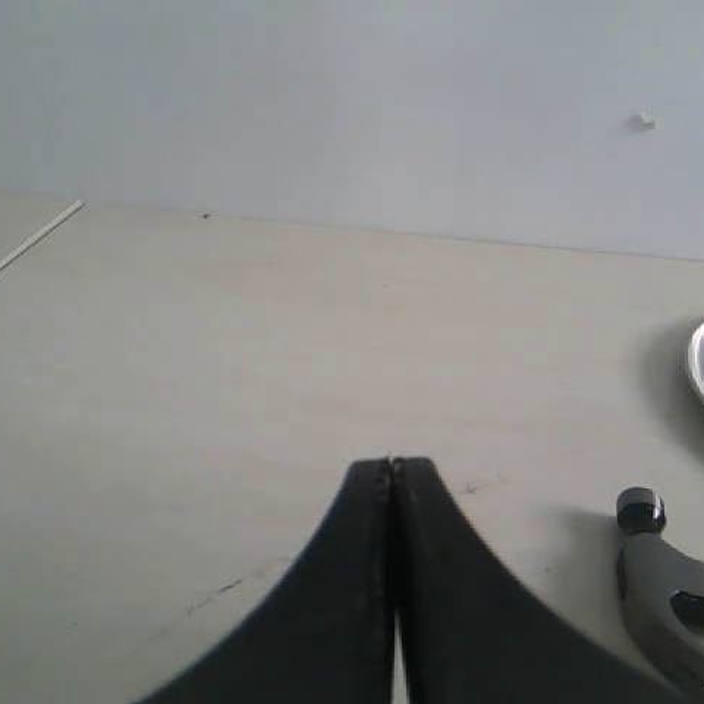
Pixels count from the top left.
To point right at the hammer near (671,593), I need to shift 122 mm right and 147 mm down.
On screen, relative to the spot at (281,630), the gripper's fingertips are higher.
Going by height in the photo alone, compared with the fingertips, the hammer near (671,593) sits lower.
